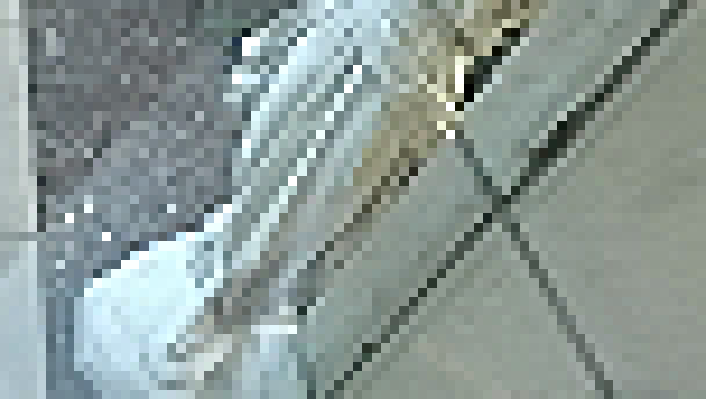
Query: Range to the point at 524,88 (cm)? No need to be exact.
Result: 59
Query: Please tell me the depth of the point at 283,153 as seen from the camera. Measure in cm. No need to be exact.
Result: 120
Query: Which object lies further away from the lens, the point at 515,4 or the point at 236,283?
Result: point at 236,283
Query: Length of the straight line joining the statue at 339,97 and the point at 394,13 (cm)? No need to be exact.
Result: 14
